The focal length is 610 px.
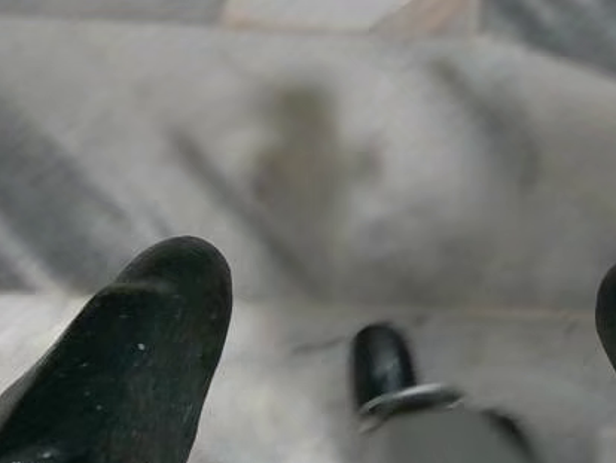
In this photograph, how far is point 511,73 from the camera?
687 mm

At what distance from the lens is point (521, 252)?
0.658 meters

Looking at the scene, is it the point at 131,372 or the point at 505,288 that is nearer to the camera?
the point at 131,372

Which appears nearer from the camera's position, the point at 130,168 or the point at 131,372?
the point at 131,372

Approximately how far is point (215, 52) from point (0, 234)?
30.8 centimetres

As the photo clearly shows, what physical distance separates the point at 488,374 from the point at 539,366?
57mm

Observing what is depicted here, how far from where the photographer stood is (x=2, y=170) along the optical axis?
70.8 cm

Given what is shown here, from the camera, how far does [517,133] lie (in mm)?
677

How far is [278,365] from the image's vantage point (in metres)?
0.657

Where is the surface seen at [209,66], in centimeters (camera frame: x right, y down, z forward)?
(-11.1, -18.9, 70.8)

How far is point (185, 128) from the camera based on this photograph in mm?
700

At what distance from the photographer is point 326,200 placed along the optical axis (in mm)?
679

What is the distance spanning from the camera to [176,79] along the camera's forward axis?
0.708m

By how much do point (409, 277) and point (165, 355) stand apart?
0.603m

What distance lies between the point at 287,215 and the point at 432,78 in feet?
0.755

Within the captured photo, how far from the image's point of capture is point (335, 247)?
0.671 m

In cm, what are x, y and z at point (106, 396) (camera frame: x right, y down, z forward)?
(-2.0, 1.7, 6.4)

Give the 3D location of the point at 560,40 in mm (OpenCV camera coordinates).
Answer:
(300, -227, 690)

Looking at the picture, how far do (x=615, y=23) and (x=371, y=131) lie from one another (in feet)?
1.085

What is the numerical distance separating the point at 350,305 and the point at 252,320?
0.351 ft

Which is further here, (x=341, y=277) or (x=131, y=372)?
(x=341, y=277)
